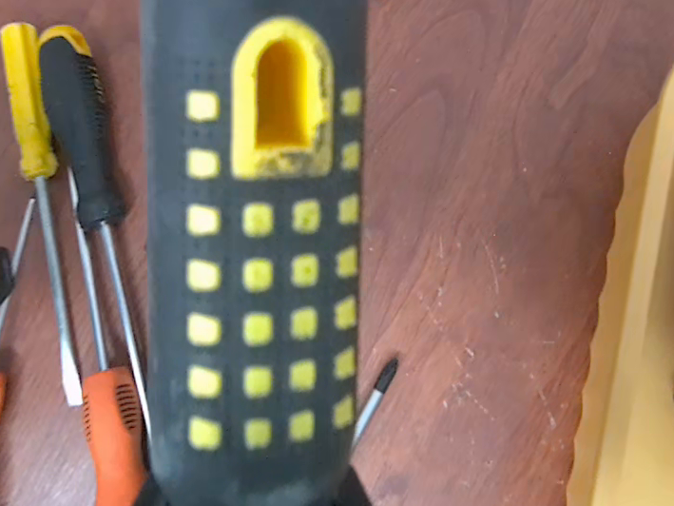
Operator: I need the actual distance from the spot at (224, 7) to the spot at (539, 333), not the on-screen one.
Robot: Around 22.7 centimetres
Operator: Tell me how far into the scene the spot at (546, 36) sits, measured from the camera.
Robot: Around 27.1 centimetres
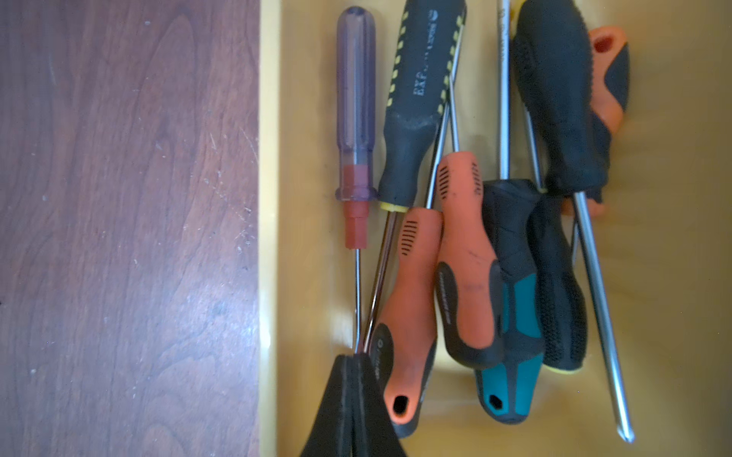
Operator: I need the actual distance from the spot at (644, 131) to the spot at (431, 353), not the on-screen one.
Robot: Around 13.1 centimetres
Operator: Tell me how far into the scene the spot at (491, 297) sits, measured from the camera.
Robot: Around 9.5 centimetres
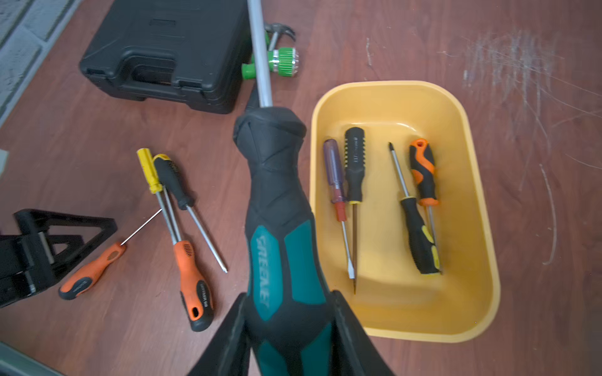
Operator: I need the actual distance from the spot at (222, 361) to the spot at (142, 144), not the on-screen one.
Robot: Around 36.8 centimetres
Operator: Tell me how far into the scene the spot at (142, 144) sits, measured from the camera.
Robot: Around 33.8 centimetres
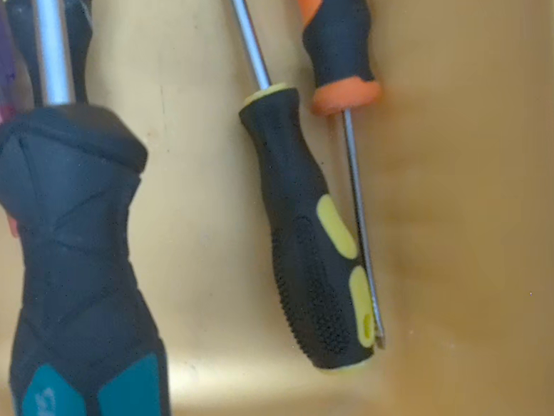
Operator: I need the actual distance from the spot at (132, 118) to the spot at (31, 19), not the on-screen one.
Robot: Around 4.2 centimetres
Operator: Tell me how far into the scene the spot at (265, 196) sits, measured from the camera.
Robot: Around 15.5 centimetres
